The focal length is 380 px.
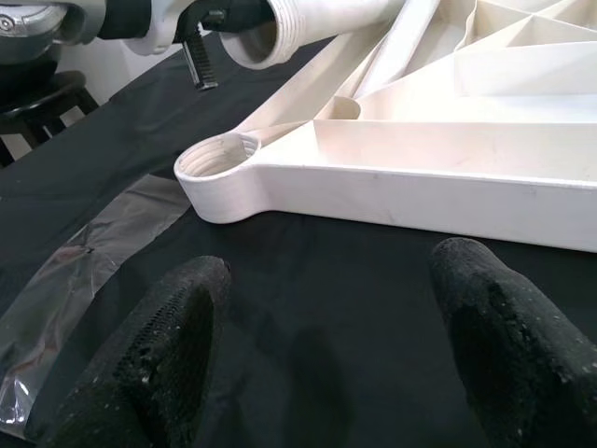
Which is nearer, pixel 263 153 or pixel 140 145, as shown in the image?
pixel 263 153

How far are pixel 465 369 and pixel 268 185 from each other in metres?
0.162

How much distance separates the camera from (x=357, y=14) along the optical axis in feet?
1.112

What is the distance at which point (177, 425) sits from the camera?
0.068 m

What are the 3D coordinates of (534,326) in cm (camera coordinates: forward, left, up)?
(6.2, -3.9, -1.8)

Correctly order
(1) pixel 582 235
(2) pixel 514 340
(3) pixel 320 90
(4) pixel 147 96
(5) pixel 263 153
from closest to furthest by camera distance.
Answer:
(2) pixel 514 340 < (1) pixel 582 235 < (5) pixel 263 153 < (3) pixel 320 90 < (4) pixel 147 96

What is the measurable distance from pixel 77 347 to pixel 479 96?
0.311 m

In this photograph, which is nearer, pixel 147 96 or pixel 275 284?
pixel 275 284

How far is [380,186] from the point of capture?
0.608ft

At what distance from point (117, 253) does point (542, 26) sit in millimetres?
379

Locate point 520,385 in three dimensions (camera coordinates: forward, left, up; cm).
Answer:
(6.3, -3.7, -2.8)

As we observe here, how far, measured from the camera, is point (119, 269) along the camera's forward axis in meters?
0.245

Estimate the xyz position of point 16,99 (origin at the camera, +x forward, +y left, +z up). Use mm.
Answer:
(865, 655, 278)

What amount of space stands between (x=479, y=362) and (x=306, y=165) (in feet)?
0.458

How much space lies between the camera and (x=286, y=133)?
258 mm

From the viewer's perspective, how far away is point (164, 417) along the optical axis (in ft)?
0.212

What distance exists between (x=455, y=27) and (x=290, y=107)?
19.5cm

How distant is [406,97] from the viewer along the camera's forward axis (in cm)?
28.0

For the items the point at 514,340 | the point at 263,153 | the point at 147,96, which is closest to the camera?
the point at 514,340

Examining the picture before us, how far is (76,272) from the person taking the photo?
25.5cm

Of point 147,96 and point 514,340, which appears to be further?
point 147,96

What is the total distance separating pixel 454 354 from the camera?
8.5 centimetres

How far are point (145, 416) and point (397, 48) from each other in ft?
1.094
